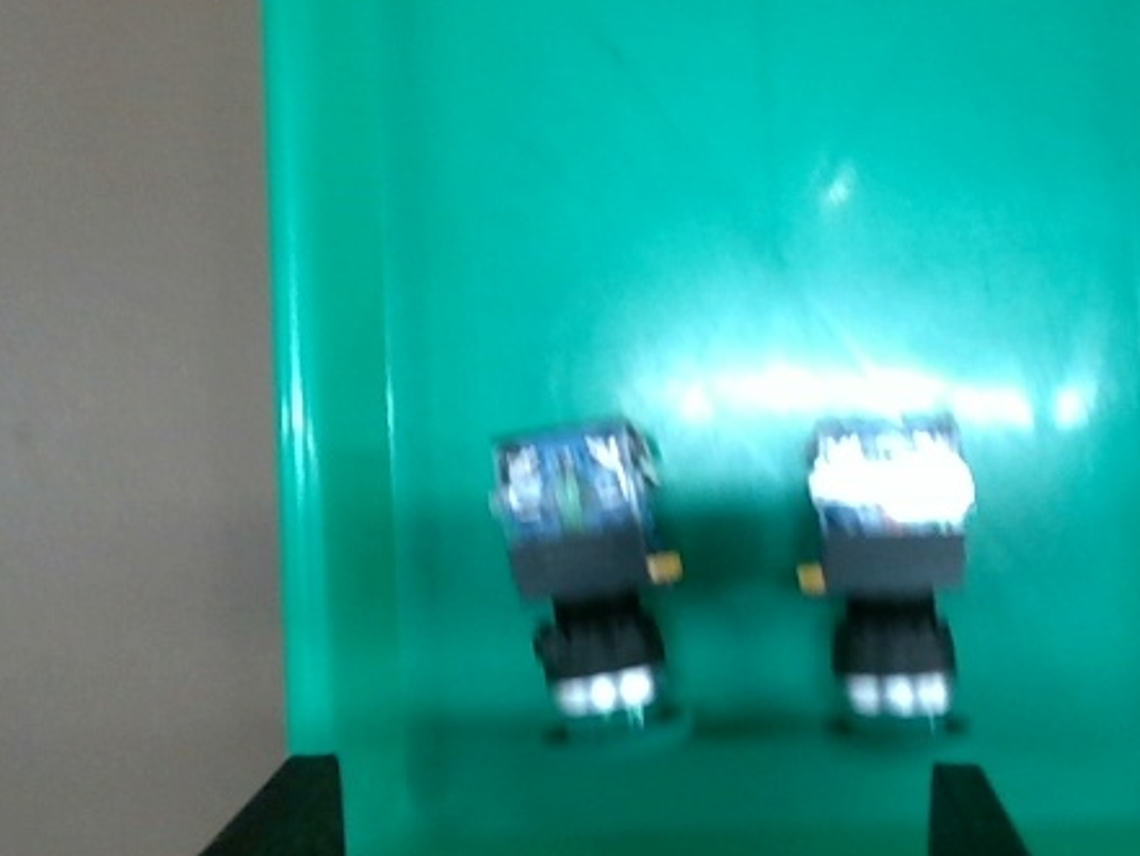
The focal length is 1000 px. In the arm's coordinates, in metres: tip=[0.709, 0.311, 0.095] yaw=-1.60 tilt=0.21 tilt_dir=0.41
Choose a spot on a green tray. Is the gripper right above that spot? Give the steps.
Green tray: at (725, 122)
Spot straight below the gripper: (701, 678)
Error right in the picture ≈ 0.010 m
Error up in the picture ≈ 0.145 m
Picture right, in the arm's axes = (cos(yaw), sin(yaw)) = (cos(-1.60), sin(-1.60)) = (-0.029, -1.000)
Picture up, in the arm's axes = (-sin(yaw), cos(yaw)) = (1.000, -0.029)
Move = error right × picture right + error up × picture up = 0.010 × (-0.029, -1.000) + 0.145 × (1.000, -0.029) = (0.145, -0.014) m
New position = tip + move = (0.709, 0.311) + (0.145, -0.014) = (0.854, 0.297) m
Distance to move = √(0.145² + (-0.014)²) = 0.146 m
Lined up (within 0.02 m)? 0.146 ≥ 0.02, so no
